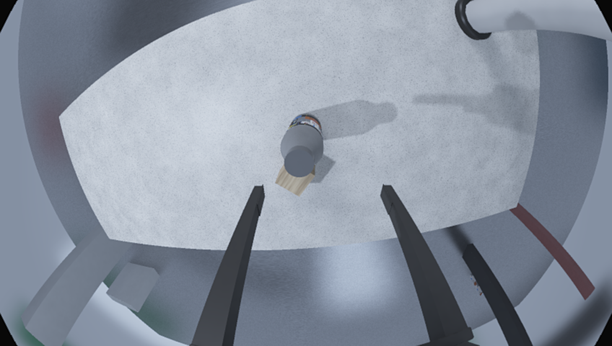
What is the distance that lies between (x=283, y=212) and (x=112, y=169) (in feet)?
1.622

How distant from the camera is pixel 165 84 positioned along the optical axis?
1.035ft

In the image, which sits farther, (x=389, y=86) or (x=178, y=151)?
(x=178, y=151)

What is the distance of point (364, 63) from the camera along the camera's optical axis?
295 millimetres

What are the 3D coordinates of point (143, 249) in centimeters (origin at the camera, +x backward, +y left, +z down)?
(-156.4, 163.0, 77.3)

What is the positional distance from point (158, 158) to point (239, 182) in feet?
0.668

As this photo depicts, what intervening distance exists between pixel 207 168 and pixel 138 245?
2.035 meters

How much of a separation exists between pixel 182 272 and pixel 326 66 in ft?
7.042

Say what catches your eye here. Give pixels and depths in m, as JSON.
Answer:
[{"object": "cube", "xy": [293, 182], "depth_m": 0.338}, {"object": "bottle", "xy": [301, 140], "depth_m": 0.223}]

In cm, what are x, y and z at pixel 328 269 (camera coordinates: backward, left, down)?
(-145.4, -17.1, 72.4)

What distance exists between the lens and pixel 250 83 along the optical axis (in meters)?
0.317

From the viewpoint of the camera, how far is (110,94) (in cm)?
31.7

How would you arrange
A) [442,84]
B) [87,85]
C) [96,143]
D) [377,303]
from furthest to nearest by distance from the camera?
[377,303], [87,85], [96,143], [442,84]

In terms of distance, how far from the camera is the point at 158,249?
1.526 meters

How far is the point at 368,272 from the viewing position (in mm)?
1463

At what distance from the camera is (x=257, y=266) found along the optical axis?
58.25 inches

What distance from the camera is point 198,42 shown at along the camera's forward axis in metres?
0.283

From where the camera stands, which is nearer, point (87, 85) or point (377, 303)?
point (87, 85)
